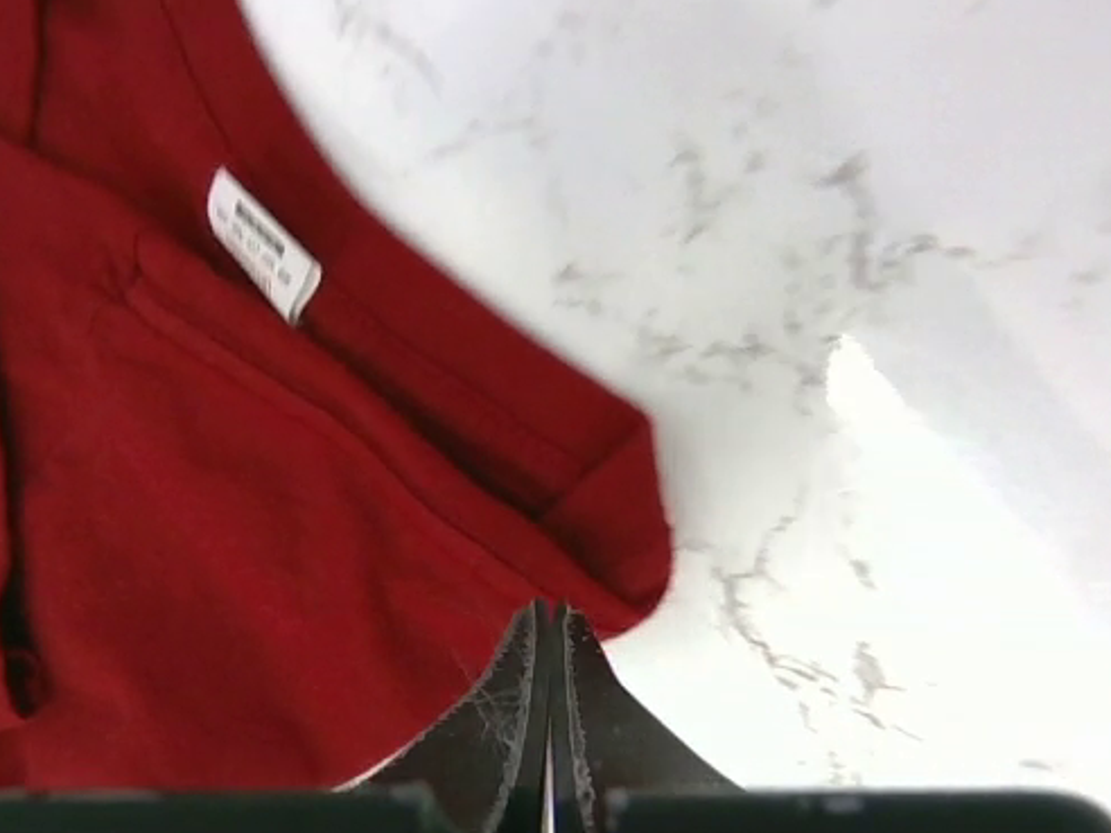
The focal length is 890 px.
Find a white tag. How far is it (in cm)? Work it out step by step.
Position in the image: (274, 258)
Edge pixels: (211, 188), (308, 298)
Size in pixels = √((308 - 211)² + (298 - 188)²) = 147 px
Real size ≈ 3.1 cm
Depth = focal length × real size / size in pixels = 890 × 3.1 / 147 = 18.8 cm
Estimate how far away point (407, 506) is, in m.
0.186
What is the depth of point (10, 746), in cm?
22.3
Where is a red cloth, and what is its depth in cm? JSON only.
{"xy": [177, 540], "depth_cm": 20.2}
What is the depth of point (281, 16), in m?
0.175
